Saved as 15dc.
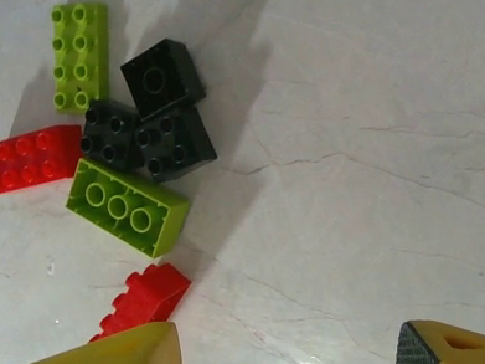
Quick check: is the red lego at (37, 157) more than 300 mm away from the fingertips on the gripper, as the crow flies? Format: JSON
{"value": false}

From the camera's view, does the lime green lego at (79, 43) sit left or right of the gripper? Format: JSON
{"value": "left"}

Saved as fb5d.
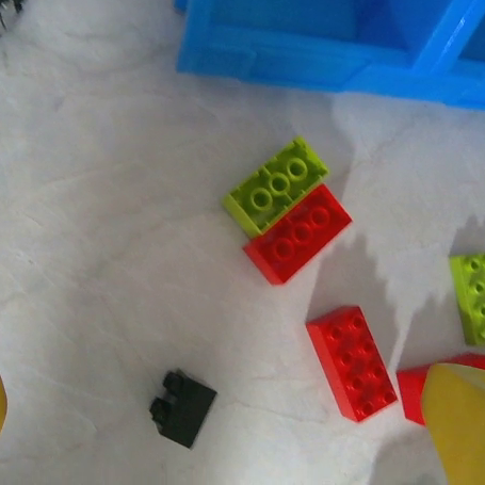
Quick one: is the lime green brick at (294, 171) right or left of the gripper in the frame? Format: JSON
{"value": "right"}

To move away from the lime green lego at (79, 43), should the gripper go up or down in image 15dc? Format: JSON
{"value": "down"}

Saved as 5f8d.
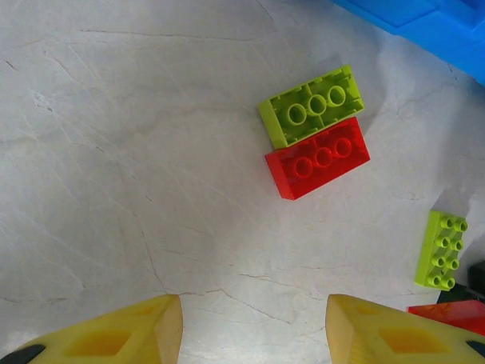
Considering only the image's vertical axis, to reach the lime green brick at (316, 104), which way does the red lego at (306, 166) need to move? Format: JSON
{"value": "up"}

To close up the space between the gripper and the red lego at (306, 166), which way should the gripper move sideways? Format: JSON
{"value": "right"}

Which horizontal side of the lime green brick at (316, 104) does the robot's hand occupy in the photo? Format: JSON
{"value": "left"}

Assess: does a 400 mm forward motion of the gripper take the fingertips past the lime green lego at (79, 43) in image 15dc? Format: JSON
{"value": true}

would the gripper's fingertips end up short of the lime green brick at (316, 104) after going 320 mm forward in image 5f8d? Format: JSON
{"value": false}

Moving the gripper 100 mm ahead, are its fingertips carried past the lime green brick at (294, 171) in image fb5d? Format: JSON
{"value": false}

